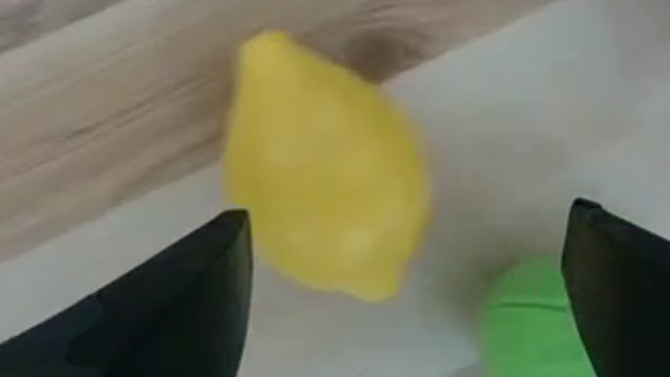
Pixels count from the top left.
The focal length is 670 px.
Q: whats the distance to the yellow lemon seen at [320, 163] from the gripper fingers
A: 1.1 inches
